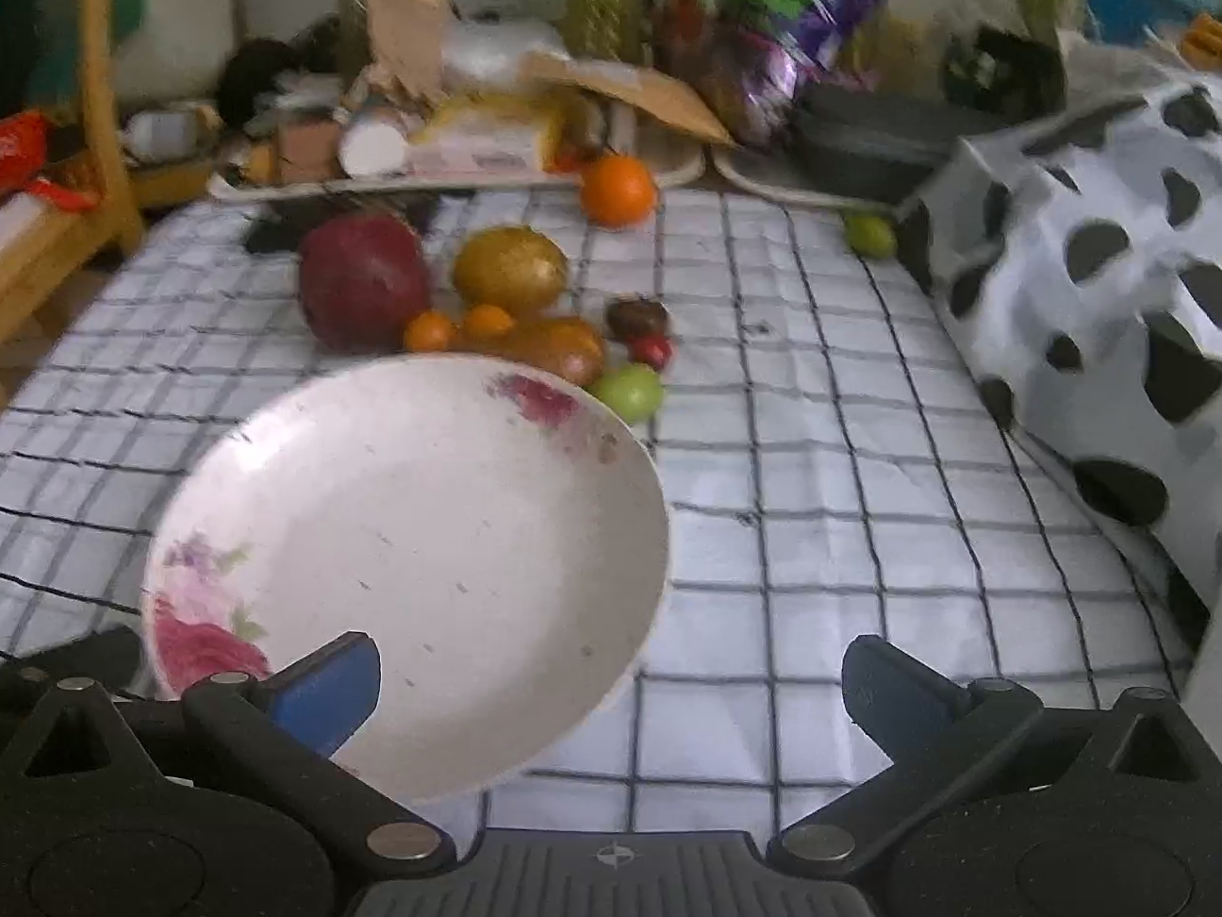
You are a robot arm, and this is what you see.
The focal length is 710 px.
Of the yellow-green fruit at column 515, row 270 and the white flowered plate at column 468, row 512, the one sitting further away is the yellow-green fruit.
The yellow-green fruit at column 515, row 270 is roughly 60 mm across.
The green fruit at column 630, row 389 is at a depth of 316 mm.
